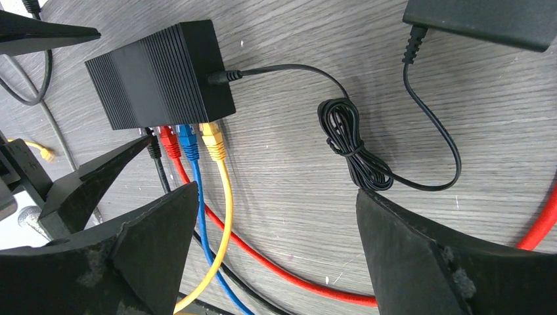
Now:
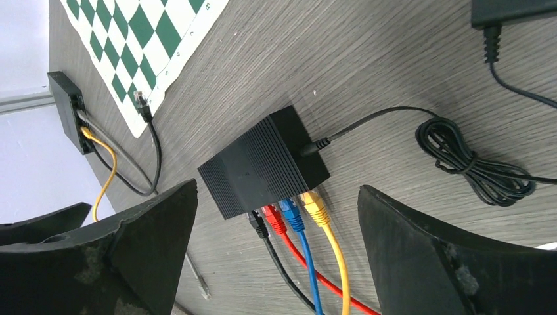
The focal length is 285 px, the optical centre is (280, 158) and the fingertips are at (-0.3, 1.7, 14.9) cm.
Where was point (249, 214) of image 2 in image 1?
[142, 131]
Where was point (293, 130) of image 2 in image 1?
[204, 50]
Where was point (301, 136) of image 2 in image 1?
[212, 60]
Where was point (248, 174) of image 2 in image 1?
[146, 86]
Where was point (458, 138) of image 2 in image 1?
[354, 124]
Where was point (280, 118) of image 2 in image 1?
[192, 31]
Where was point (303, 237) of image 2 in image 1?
[195, 167]
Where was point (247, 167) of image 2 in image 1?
[146, 78]
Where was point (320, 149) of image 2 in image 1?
[230, 81]
